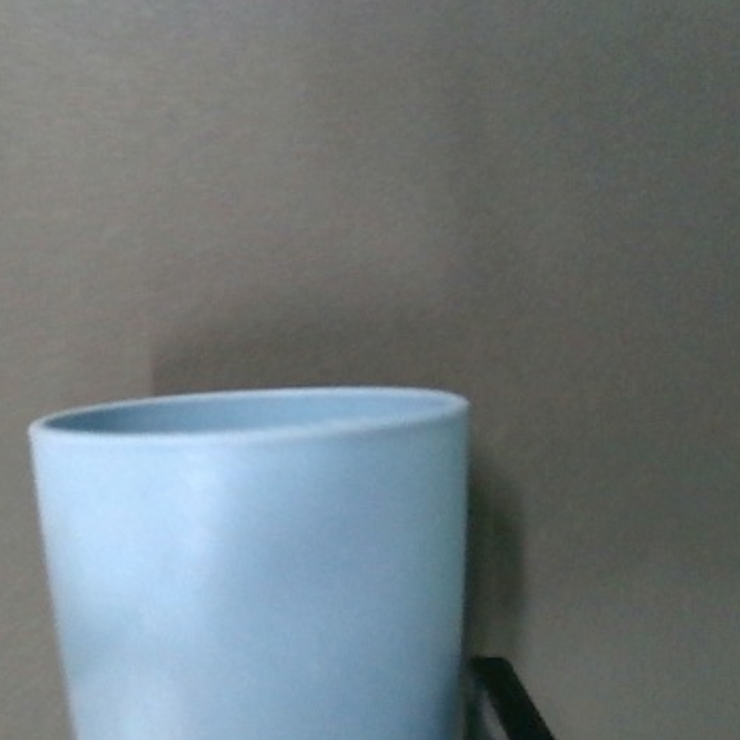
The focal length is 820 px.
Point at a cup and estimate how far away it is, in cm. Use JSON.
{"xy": [254, 548], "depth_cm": 12.1}
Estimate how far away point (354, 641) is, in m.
0.126
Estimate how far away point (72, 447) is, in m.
0.131
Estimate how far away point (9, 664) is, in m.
0.195
